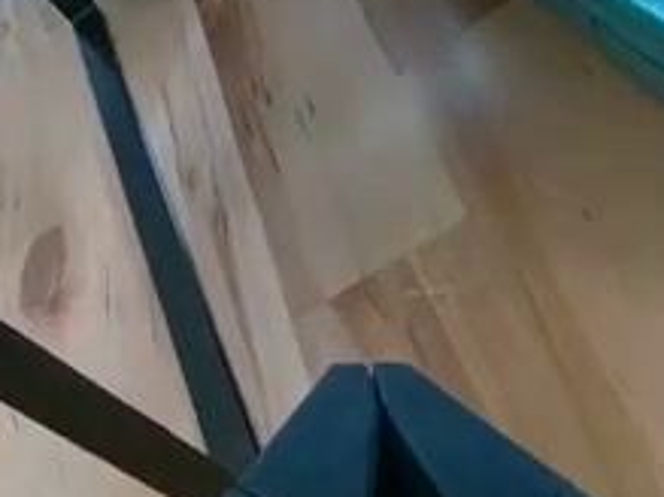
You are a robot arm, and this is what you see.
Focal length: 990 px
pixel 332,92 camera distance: 245 mm
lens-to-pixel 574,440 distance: 170 mm
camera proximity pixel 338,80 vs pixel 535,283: pixel 535,283
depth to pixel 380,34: 247 mm
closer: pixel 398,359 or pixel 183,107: pixel 398,359
